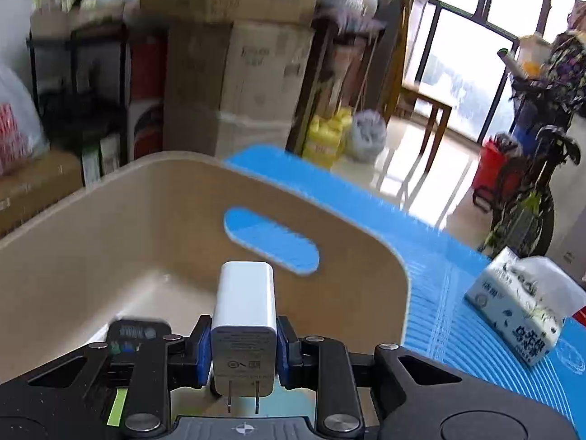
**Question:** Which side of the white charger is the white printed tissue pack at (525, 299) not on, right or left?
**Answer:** left

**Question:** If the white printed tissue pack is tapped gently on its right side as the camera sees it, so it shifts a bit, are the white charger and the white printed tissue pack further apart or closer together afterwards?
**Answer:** closer together

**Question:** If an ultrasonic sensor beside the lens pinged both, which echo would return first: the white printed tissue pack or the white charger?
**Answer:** the white charger

